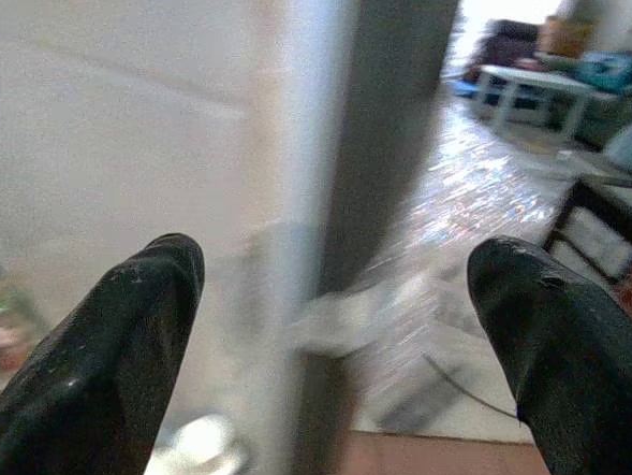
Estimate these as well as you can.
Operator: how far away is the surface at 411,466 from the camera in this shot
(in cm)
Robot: approx. 95 centimeters
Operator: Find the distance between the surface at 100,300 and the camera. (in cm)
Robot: approx. 7 centimeters
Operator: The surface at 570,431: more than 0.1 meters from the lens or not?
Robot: no
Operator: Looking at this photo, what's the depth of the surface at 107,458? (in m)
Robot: approx. 0.06 meters
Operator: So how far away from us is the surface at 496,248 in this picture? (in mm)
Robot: approx. 96 millimeters
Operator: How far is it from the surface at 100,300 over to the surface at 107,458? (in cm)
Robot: approx. 2 centimeters
